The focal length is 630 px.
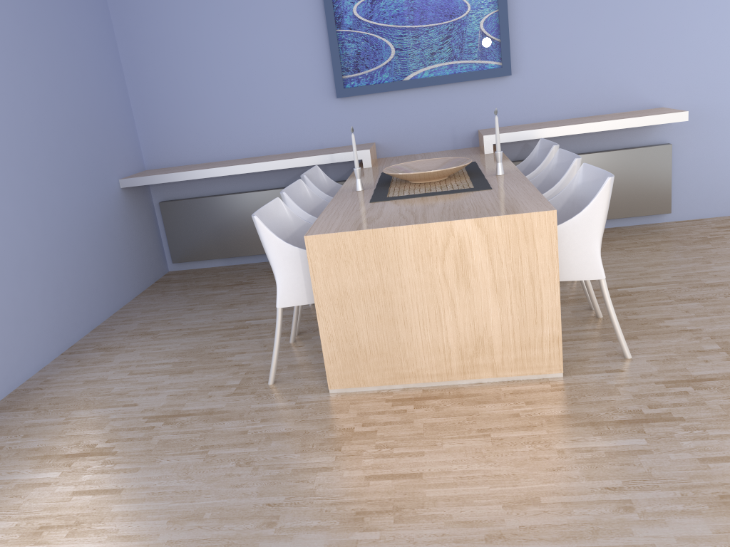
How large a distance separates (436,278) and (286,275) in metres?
0.68

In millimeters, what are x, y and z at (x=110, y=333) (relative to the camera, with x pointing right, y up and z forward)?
(-1580, -373, 3919)

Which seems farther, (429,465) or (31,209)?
(31,209)

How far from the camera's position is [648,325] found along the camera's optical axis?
302 centimetres

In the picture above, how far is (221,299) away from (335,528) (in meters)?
2.60

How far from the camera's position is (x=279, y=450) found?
2.39m

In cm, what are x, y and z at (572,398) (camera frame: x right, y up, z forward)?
(81, -49, 248)

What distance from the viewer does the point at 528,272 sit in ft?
8.30

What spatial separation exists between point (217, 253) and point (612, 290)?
2.98 meters

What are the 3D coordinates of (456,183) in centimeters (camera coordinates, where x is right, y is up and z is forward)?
(48, 47, 329)

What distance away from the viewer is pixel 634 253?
410cm

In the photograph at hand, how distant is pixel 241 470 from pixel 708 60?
4118mm

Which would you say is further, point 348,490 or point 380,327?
point 380,327

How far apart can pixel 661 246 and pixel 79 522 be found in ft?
12.2

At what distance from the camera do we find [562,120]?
179 inches

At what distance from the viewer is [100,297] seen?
13.7ft

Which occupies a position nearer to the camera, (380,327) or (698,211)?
(380,327)

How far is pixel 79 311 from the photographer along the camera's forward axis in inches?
154

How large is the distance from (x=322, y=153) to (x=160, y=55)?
57.9 inches

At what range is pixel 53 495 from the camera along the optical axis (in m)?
2.30

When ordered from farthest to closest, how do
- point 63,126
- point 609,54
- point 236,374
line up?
point 609,54 > point 63,126 > point 236,374

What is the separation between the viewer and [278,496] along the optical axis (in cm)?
212

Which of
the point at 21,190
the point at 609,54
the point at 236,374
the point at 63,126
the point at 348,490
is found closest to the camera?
the point at 348,490
